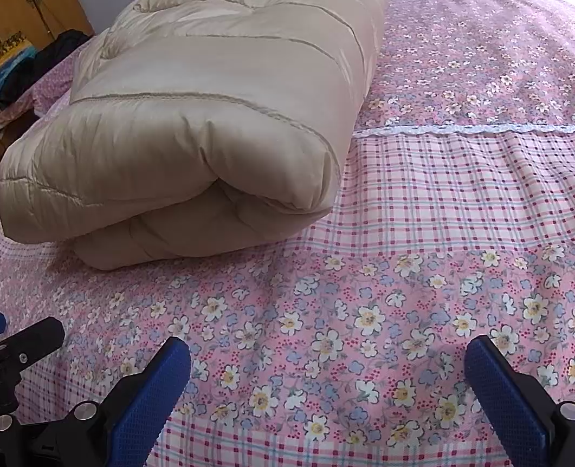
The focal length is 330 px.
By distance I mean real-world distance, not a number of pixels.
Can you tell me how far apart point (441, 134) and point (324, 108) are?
10.0cm

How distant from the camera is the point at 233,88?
4.48 inches

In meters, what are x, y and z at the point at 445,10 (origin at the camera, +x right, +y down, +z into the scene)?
(0.195, -0.298, 0.330)

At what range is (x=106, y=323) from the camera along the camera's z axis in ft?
0.548

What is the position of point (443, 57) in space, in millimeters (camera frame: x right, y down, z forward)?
(130, -156, 238)

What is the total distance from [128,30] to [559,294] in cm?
28.7

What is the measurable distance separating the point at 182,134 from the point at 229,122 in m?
0.017

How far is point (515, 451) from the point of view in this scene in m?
0.058

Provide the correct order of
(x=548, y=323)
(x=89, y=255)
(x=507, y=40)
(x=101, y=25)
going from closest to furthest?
(x=548, y=323) < (x=89, y=255) < (x=507, y=40) < (x=101, y=25)

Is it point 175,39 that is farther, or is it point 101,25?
point 101,25

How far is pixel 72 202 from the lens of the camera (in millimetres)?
139

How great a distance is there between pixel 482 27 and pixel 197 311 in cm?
37.9

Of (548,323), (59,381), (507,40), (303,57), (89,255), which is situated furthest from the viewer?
(507,40)

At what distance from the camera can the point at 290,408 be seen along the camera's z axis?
0.378 ft

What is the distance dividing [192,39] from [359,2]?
0.119 metres

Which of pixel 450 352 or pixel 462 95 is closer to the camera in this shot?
pixel 450 352

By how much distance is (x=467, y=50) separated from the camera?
238 millimetres

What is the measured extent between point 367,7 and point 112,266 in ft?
0.796

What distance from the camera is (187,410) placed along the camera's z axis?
0.410ft

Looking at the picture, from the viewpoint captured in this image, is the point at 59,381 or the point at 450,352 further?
the point at 59,381

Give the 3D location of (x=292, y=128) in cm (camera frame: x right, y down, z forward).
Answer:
(0.1, -3.6, 11.0)

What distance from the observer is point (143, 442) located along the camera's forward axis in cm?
7.1

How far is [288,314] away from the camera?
140 millimetres
